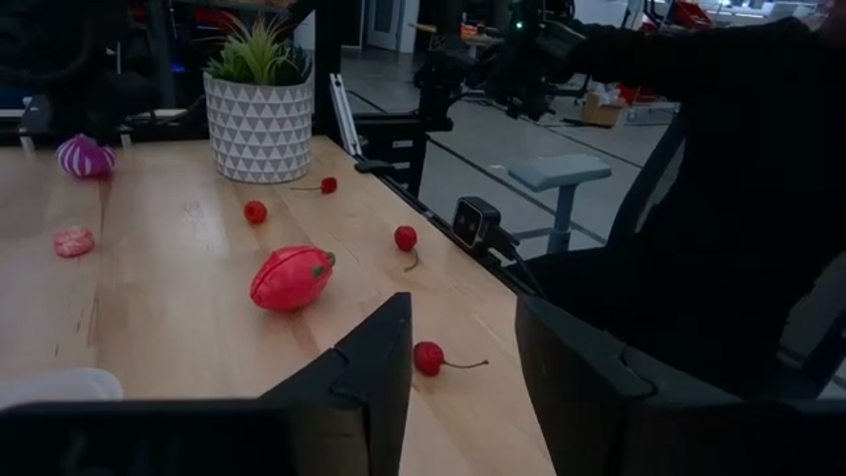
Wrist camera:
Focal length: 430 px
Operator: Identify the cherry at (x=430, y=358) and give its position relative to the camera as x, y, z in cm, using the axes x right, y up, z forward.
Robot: [0.3, -8.5, 31.1]
